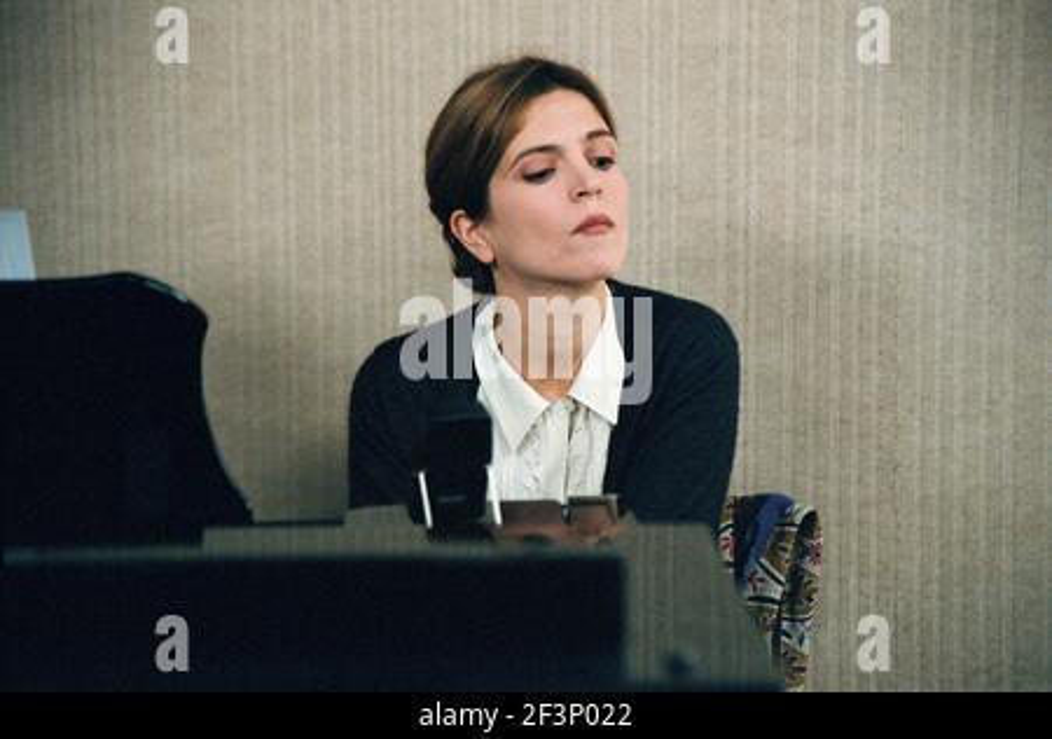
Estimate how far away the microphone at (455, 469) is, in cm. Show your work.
Opposite edges: (454, 399), (447, 537)
True size across the view ≈ 10.8 cm
Apparent size = √((454 - 447)² + (537 - 399)²) = 138 px
Focal length ≈ 3080 px
Distance = focal length × true size / apparent size = 3080 × 10.8 / 138 = 241.0 cm
